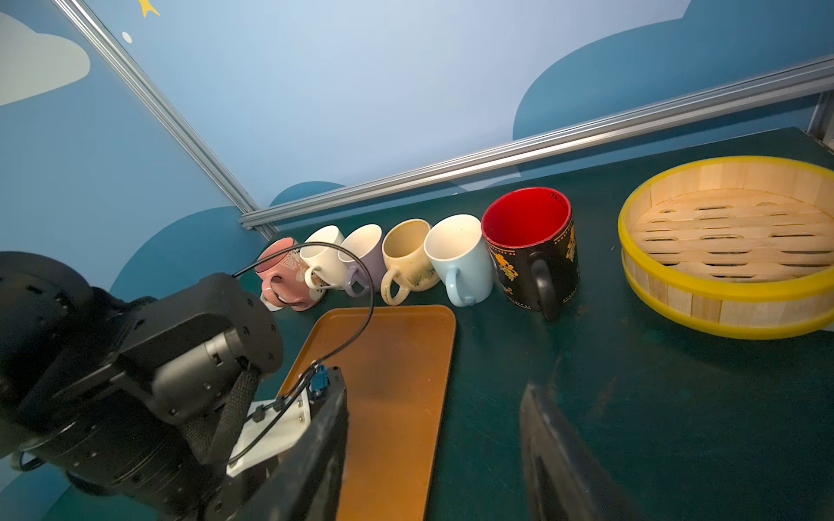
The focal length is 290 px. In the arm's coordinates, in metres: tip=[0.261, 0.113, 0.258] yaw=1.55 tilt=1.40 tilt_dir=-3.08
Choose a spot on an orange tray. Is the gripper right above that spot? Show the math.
Orange tray: at (395, 362)
Spot straight below the gripper: below the image
Error right in the image ≈ -0.140 m
Error up in the image ≈ 0.186 m
Image right, in the arm's axes = (cos(yaw), sin(yaw)) = (cos(1.55), sin(1.55)) = (0.021, 1.000)
Image up, in the arm's axes = (-sin(yaw), cos(yaw)) = (-1.000, 0.021)
Move = error right * image right + error up * image up = -0.140 * (0.021, 1.000) + 0.186 * (-1.000, 0.021) = (-0.189, -0.136) m
New position = tip + move = (0.261, 0.113) + (-0.189, -0.136) = (0.072, -0.023) m
Distance to move = sqrt((-0.189)^2 + (-0.136)^2) = 0.233 m
Lined up (within 0.02 m)? 0.233 >= 0.02, so no
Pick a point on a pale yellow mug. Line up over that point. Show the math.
Pale yellow mug: at (409, 266)
Spot straight below the gripper: below the image
Error right in the image ≈ -0.092 m
Error up in the image ≈ 0.284 m
Image right, in the arm's axes = (cos(yaw), sin(yaw)) = (cos(1.55), sin(1.55)) = (0.021, 1.000)
Image up, in the arm's axes = (-sin(yaw), cos(yaw)) = (-1.000, 0.021)
Move = error right * image right + error up * image up = -0.092 * (0.021, 1.000) + 0.284 * (-1.000, 0.021) = (-0.286, -0.086) m
New position = tip + move = (0.261, 0.113) + (-0.286, -0.086) = (-0.025, 0.027) m
Distance to move = sqrt((-0.286)^2 + (-0.086)^2) = 0.299 m
Lined up before moving (within 0.02 m)? 0.299 >= 0.02, so no
